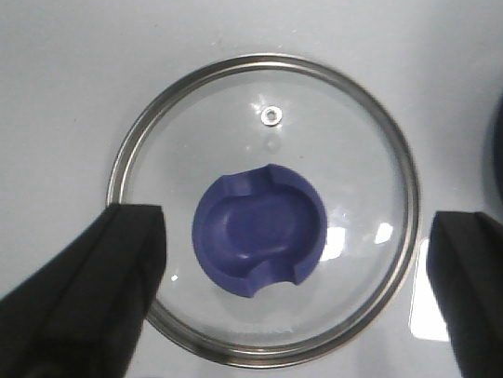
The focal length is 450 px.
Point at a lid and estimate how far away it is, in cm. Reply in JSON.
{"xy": [280, 173], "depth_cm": 20.8}
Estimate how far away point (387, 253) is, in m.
0.266
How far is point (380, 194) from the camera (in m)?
0.264
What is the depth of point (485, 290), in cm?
8.2
